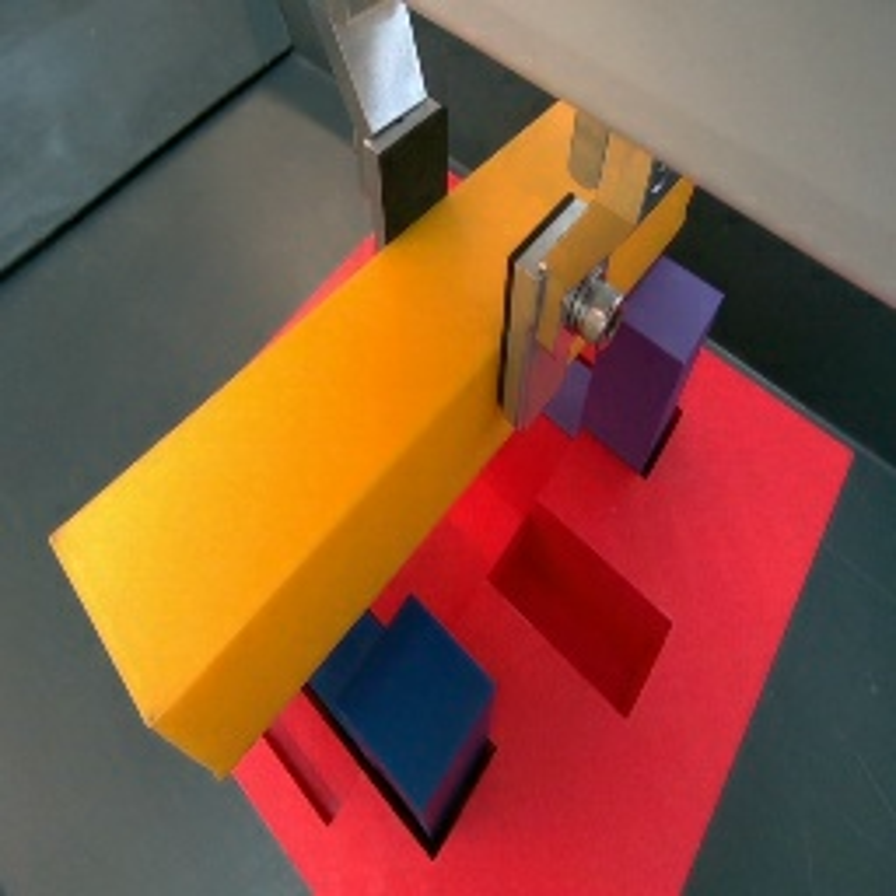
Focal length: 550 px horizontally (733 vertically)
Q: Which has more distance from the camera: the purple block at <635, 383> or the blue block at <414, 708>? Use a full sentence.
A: Of the two, the blue block at <414, 708> and the purple block at <635, 383>, the farther is the purple block.
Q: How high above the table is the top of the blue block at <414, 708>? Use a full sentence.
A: The top of the blue block at <414, 708> is 109 millimetres above the table.
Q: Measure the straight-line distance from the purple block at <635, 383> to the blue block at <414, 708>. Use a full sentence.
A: A straight line from the purple block at <635, 383> to the blue block at <414, 708> would be 121 millimetres long.
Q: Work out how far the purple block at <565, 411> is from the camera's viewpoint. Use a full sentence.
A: Looking through the camera, the purple block at <565, 411> is about 252 millimetres away.
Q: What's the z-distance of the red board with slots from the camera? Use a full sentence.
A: From the lens, the red board with slots is about 227 millimetres away.
